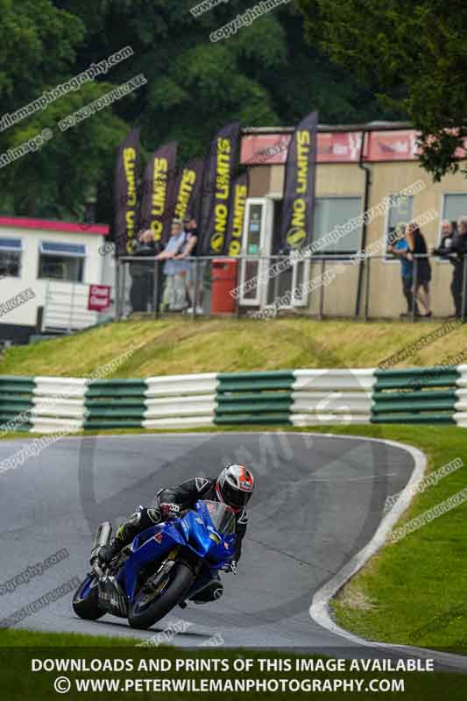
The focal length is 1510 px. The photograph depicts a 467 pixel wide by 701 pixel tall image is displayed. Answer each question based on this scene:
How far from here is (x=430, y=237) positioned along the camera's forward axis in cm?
2964

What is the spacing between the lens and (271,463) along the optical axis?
1886 cm

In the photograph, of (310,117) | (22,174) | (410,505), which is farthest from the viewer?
(22,174)

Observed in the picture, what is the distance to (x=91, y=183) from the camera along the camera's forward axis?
51.7 meters

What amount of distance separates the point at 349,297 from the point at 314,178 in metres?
3.27

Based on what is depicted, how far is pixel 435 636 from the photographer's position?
1184cm

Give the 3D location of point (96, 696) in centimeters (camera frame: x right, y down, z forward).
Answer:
(-71, 179, 781)

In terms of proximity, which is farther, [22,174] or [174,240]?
[22,174]

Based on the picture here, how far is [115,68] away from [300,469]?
38.9 m

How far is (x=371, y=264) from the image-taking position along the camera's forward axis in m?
26.6

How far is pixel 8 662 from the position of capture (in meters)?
8.50

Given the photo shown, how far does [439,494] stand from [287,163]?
14078 millimetres

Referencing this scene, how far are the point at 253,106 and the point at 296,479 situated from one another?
3561 cm

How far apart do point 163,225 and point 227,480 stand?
921 inches

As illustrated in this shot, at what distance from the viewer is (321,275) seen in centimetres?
2666

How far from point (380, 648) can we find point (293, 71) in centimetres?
4633

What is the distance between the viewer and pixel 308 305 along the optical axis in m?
27.2

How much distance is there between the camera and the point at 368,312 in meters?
26.7

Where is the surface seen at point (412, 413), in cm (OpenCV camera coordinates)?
(261, 91, 2208)

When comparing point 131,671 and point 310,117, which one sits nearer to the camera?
point 131,671

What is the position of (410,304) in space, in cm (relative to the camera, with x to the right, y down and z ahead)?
(299, -78, 2555)

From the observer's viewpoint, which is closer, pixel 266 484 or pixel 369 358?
pixel 266 484

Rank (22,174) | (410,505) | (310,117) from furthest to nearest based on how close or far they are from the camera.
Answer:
(22,174) → (310,117) → (410,505)
